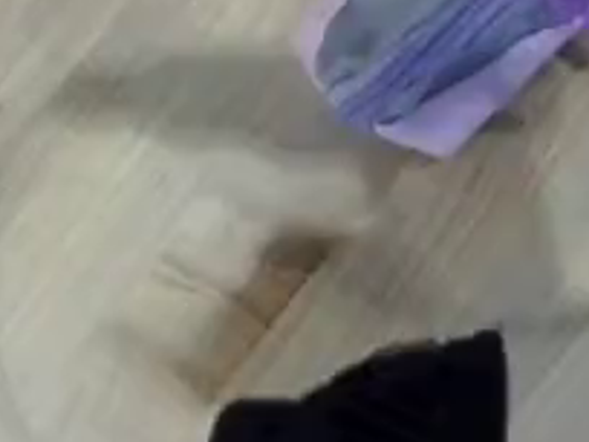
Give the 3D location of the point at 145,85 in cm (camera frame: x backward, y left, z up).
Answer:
(-38.3, 4.9, 4.6)

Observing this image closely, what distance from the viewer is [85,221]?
385 millimetres

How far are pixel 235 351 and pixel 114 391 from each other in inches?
1.71

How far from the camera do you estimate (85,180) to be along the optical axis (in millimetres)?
384

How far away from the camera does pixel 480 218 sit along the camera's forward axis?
0.381m

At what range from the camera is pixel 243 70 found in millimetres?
382

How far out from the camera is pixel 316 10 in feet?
1.249

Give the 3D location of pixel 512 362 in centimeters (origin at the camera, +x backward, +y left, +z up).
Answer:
(-38.1, -8.0, -5.2)

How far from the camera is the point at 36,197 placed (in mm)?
385

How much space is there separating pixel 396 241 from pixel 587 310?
0.076m

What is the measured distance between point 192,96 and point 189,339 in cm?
8.5

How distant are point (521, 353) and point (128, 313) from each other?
0.140 m

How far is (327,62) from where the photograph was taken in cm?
33.8

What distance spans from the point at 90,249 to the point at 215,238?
4.2cm

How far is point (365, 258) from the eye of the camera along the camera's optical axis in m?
0.382

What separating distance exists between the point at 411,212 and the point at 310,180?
0.123ft

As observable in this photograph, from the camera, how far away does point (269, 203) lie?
383 mm

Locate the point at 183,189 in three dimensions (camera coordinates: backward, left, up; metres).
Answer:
(-0.384, 0.037, 0.011)
